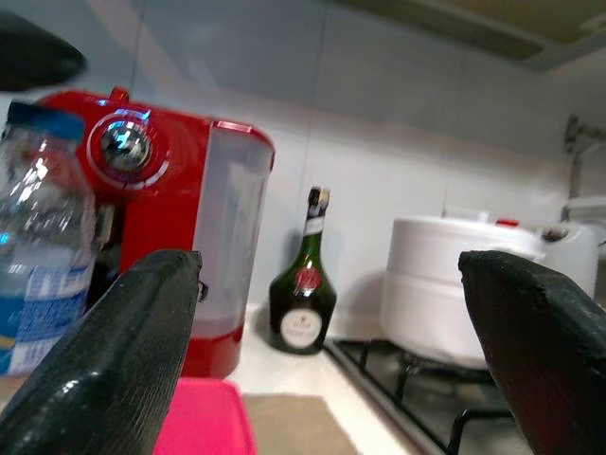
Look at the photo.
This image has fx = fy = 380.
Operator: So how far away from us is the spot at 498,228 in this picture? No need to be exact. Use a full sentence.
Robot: The depth of the spot at 498,228 is 44 centimetres.
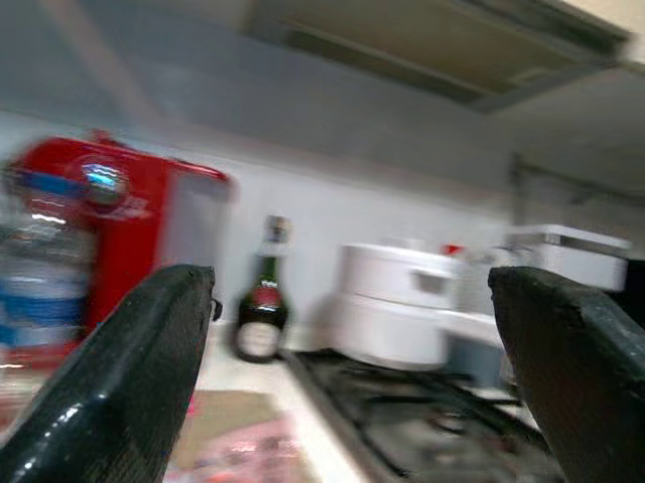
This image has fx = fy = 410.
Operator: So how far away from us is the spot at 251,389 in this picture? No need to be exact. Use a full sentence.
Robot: The depth of the spot at 251,389 is 53 centimetres.
